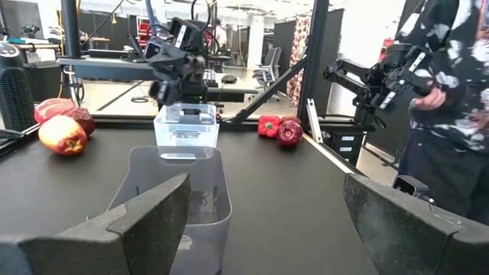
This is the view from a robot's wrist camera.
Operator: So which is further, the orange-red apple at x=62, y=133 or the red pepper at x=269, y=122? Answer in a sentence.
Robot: Comparing the red pepper at x=269, y=122 and the orange-red apple at x=62, y=133, the more distant object is the red pepper.
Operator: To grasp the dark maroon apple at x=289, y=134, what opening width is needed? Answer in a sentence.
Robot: The dark maroon apple at x=289, y=134 measures 66 millimetres across.
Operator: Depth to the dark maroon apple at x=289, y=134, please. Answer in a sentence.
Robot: Relative to the camera, the dark maroon apple at x=289, y=134 sits at a depth of 676 millimetres.
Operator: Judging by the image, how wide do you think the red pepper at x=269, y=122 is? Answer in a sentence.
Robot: Width-wise, the red pepper at x=269, y=122 comes in at 58 millimetres.
